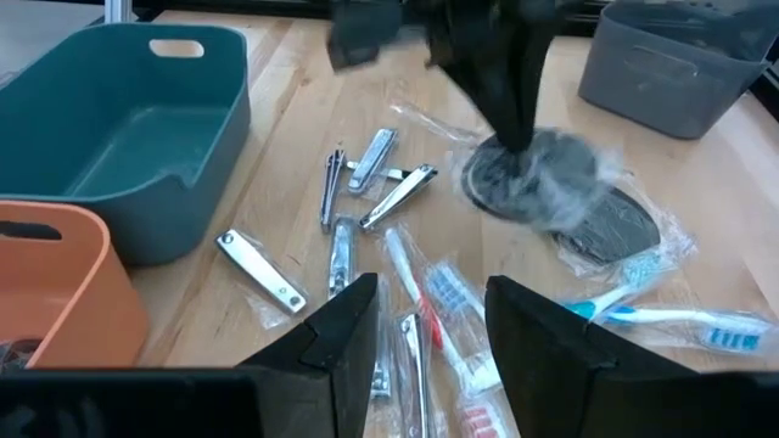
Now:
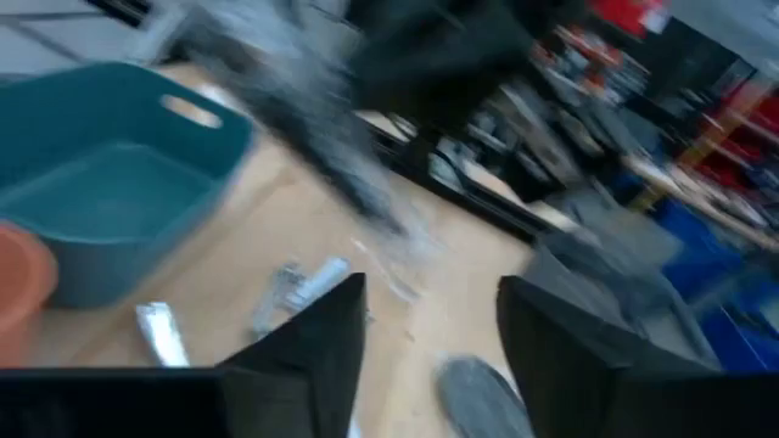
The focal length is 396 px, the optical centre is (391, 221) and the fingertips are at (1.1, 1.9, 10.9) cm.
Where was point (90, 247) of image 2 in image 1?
[134, 199]
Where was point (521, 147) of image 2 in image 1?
out of view
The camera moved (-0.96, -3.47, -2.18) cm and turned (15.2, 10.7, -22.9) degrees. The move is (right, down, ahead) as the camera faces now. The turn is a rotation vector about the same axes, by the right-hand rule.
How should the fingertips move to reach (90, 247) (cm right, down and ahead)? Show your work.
Match in image 1: (134, 199)
Lens distortion: small
Without the rotation = (134, 199) rotated by (-15.2, -10.7, 22.9) degrees = (33, 178)
Parallax in y = 178 - 247 = -69 px
Pixels from centre = 178 - 221 = -43 px
Depth = (focal length * move down - pixels from centre * move ahead) / parallax = (396 * (-3.47) - (-43) * (-2.18)) / (-69) = (-1374.12 - 93.74) / (-69) = -1467.86 / (-69) = 21.3 cm
Right of the camera ~ -16.4 cm
Down from the camera ~ 1.4 cm
From the fingertips = (right, down, depth) - fingertips = (-16.4, 1.4, 21.3) - (1.1, 1.9, 10.9) = (-17.5, -0.5, 10.4) cm
Is that point where the fingertips would close? no
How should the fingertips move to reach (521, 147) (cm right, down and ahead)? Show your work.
Match in image 1: out of view, so can't triangulate
Depth ~ 19.1 cm
Right of the camera = (x - centre x) * depth / focal length = (521 - 391) * 19.1 / 396 = 6.3 cm
Down from the camera = (y - centre y) * depth / focal length = (147 - 221) * 19.1 / 396 = -3.6 cm
From the fingertips = (right, down, depth) - fingertips = (6.3, -3.6, 19.1) - (1.1, 1.9, 10.9) = (5.2, -5.5, 8.2) cm
Is that point where the fingertips would close? no
